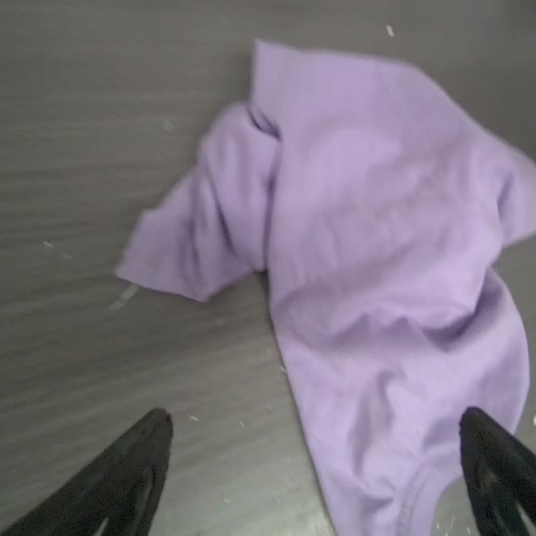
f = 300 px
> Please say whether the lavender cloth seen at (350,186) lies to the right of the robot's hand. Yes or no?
yes
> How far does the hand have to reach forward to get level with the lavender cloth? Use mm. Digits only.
155
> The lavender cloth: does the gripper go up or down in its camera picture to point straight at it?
up
